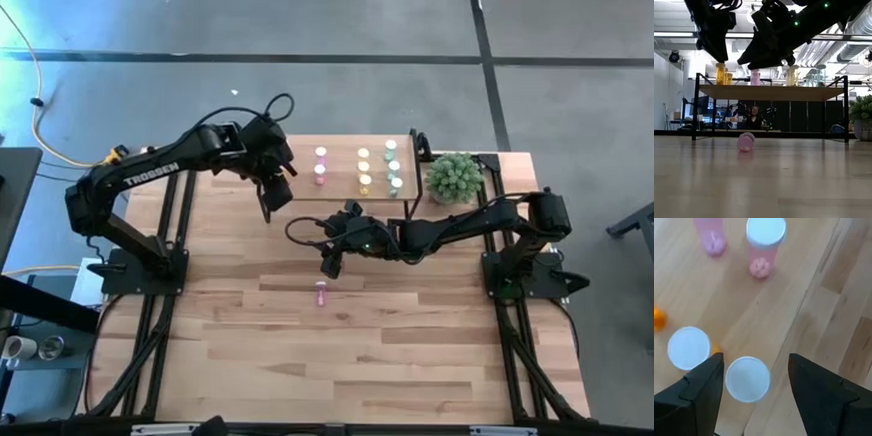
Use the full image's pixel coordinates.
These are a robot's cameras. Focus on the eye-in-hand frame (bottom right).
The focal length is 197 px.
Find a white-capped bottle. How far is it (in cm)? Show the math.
Location: (747, 378)
Edges: (747, 356), (747, 402)
Size in the image = 402 - 356 = 46 px
Real size ≈ 2.6 cm
Depth = focal length × real size / size in the image = 197 × 2.6 / 46 = 11.1 cm
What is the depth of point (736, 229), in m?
0.198
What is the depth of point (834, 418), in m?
0.065
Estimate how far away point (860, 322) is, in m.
0.323
